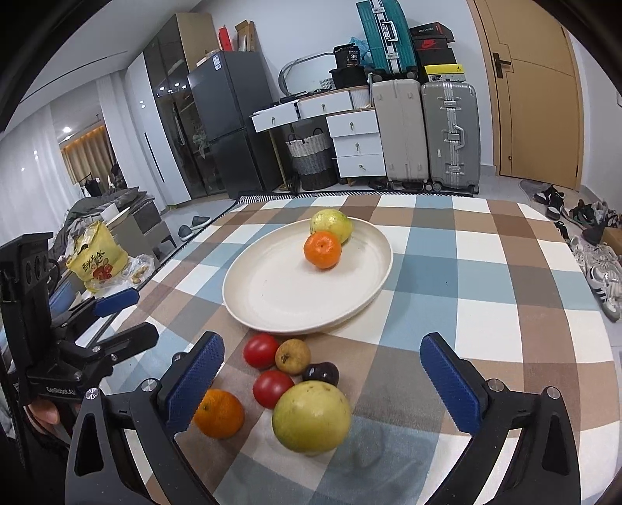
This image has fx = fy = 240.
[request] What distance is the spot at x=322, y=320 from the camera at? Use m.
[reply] 0.244 meters
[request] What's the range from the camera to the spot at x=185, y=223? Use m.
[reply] 2.343 meters
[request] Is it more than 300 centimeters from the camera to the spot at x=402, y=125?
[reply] no
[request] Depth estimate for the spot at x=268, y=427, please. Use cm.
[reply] 16.4 centimeters
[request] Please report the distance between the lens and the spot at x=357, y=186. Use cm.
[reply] 188.4 centimeters
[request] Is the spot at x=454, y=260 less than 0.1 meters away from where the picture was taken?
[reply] no
